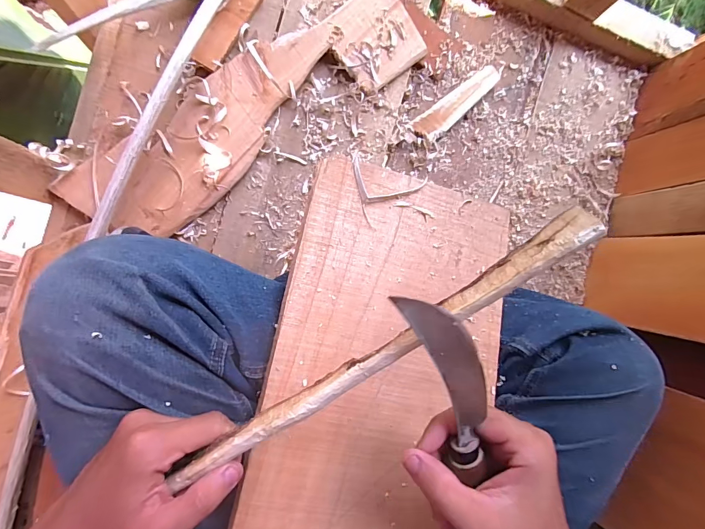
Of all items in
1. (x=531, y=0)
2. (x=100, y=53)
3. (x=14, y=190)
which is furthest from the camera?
(x=531, y=0)

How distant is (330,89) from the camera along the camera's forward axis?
49.0cm

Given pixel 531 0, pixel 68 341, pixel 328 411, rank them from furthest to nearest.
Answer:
pixel 531 0
pixel 328 411
pixel 68 341

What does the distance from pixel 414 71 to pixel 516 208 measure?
234 millimetres

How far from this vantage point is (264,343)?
299mm

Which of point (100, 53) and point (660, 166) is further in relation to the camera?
point (660, 166)

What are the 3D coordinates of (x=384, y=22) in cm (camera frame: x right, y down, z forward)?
(4.1, -30.4, 47.4)

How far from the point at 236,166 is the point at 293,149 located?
0.248 feet

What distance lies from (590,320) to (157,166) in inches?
19.39

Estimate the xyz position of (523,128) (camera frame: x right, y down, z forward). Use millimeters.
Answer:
(241, -191, 530)

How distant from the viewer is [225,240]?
1.566 ft

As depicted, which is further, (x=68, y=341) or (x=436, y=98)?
(x=436, y=98)

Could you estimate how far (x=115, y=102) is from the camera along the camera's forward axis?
45.0 cm

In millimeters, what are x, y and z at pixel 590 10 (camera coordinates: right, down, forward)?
(309, -329, 489)

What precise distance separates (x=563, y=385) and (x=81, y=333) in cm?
37.5

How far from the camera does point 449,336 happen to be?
7.40 inches

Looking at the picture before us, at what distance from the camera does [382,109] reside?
498mm

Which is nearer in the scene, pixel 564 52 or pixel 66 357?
pixel 66 357

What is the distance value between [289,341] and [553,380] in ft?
0.77

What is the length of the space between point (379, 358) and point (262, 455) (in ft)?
0.46

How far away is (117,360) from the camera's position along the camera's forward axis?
247mm

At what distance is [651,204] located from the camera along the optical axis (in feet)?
1.56

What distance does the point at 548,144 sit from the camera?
53.2cm
